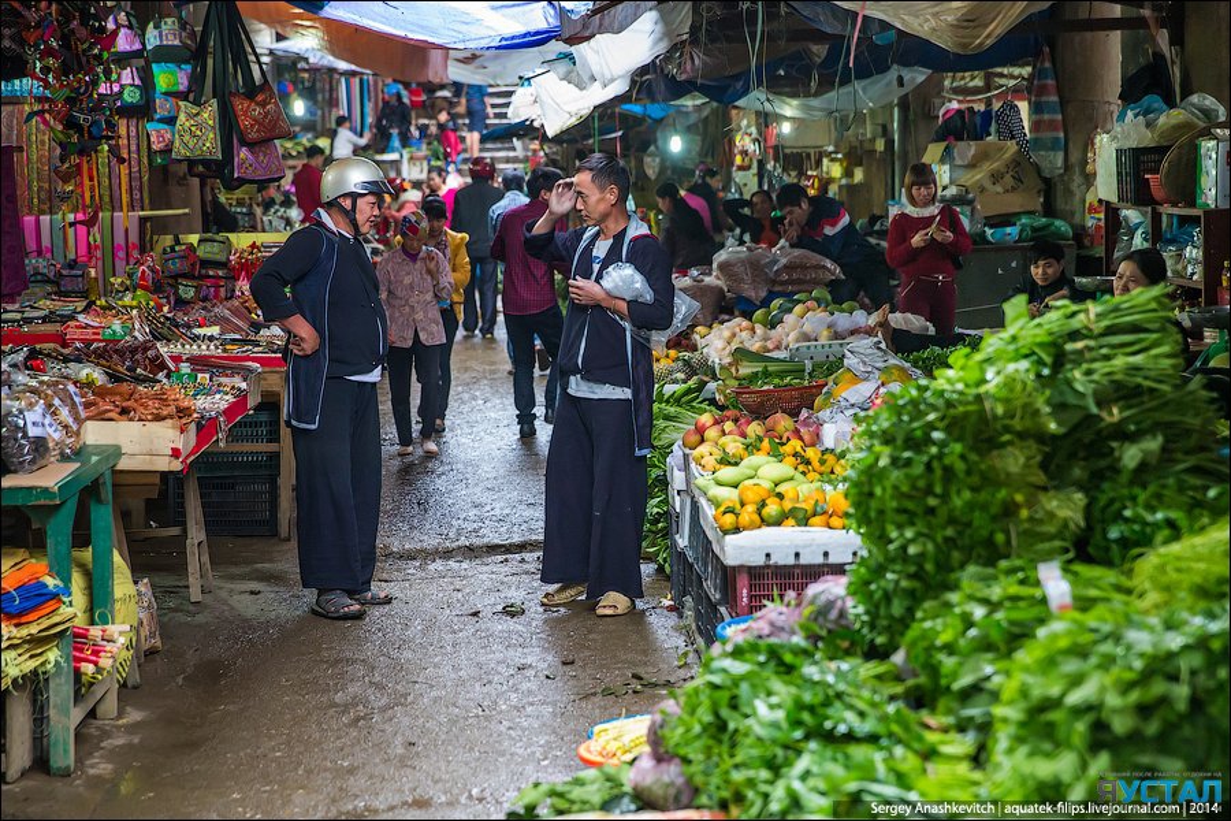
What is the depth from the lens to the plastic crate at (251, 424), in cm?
798.0
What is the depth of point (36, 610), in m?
4.461
